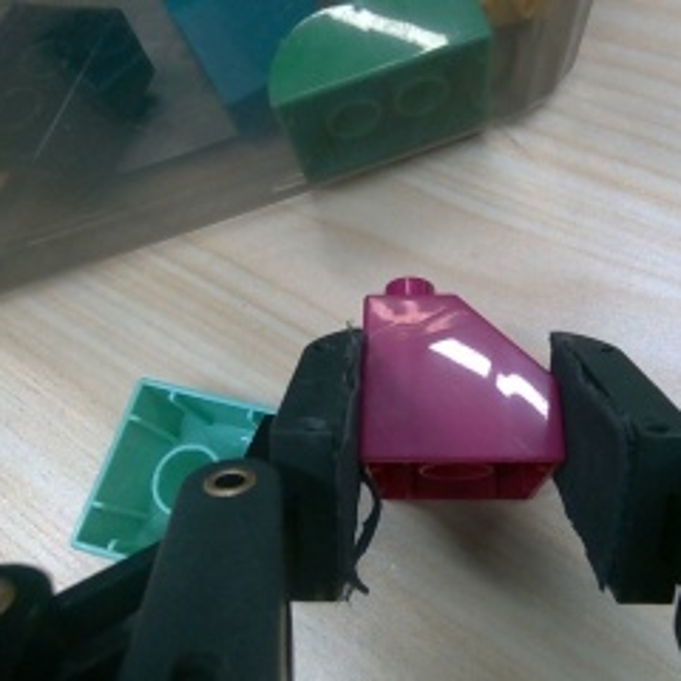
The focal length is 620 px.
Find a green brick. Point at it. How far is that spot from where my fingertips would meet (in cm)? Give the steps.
Where the fingertips would meet: pixel (453, 376), depth ≈ 11.2 cm
Green brick: pixel (378, 83), depth ≈ 13.0 cm
Ahead = object depth - fingertip depth = 13.0 - 11.2 = 1.8 cm
Right of the fingertips ≈ -1.4 cm
Down from the fingertips ≈ -6.1 cm
Total distance = √(ahead² + right² + down²) = √(1.8² + (-1.4)² + (-6.1)²) = 6.5 cm
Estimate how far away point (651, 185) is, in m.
0.15
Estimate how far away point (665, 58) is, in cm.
16.4
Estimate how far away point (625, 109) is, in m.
0.16
